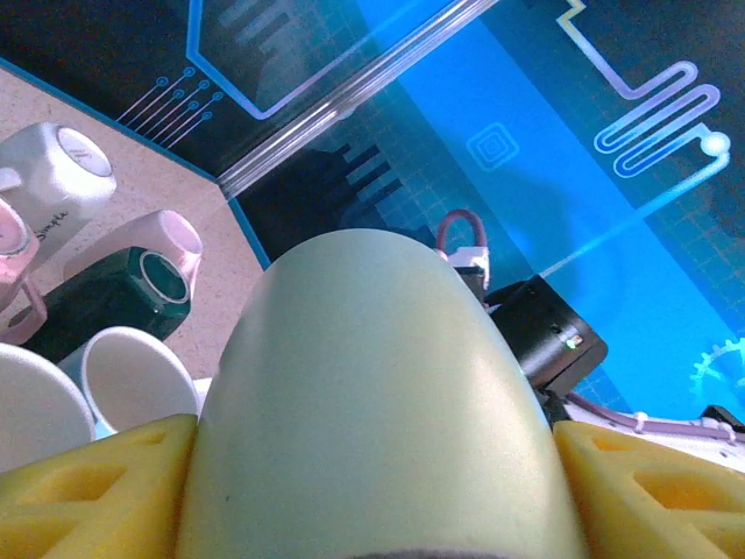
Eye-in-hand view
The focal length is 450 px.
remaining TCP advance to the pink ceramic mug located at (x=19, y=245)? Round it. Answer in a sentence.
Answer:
The pink ceramic mug located at (x=19, y=245) is 0.15 m ahead.
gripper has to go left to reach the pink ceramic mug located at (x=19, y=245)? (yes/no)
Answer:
yes
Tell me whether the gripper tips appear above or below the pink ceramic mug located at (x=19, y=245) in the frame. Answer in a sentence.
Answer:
The gripper tips appear below the pink ceramic mug located at (x=19, y=245) in the frame.
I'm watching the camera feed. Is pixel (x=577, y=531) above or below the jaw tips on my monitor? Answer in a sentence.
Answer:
In the picture, pixel (x=577, y=531) is below the jaw tips.
